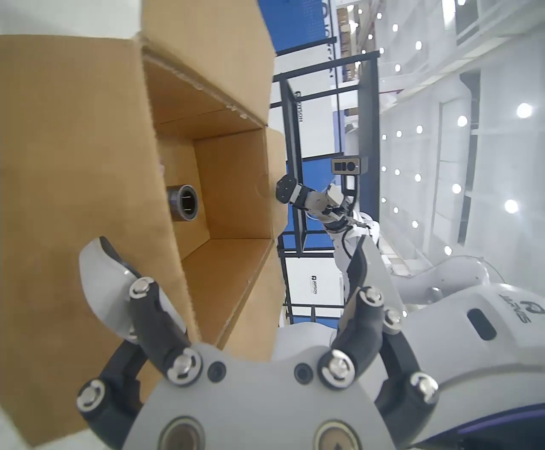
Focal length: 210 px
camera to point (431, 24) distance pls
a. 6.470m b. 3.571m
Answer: b
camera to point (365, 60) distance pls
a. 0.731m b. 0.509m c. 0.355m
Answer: a
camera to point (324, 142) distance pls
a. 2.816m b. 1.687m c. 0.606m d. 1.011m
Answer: a
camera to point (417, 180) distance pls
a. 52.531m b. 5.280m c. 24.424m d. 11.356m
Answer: b
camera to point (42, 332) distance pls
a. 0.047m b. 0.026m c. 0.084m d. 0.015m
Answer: c
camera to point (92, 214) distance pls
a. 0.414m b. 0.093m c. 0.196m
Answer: b
